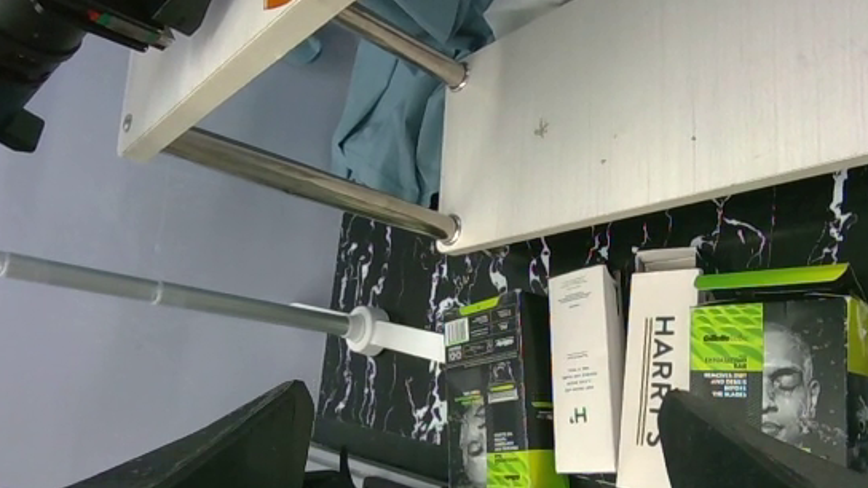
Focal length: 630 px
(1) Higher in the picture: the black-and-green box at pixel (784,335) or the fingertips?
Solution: the black-and-green box at pixel (784,335)
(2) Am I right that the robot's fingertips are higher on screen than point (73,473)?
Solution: yes
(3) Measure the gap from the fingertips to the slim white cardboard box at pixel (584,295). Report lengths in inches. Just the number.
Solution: 14.7
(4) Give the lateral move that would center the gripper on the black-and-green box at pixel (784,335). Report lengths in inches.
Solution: right 7.2
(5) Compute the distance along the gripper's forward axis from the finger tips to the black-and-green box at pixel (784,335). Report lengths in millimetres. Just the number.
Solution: 157
